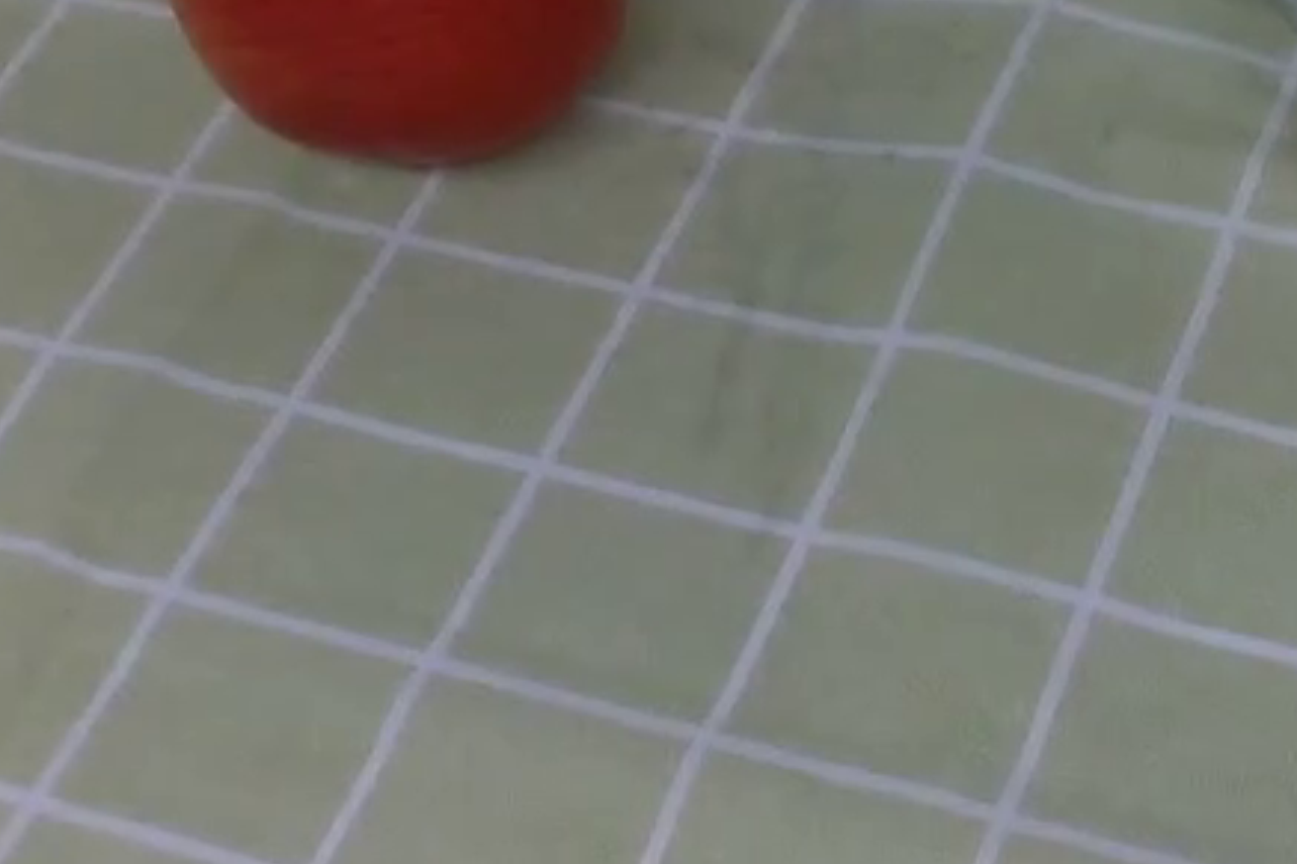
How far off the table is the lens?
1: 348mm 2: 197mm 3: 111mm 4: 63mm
1
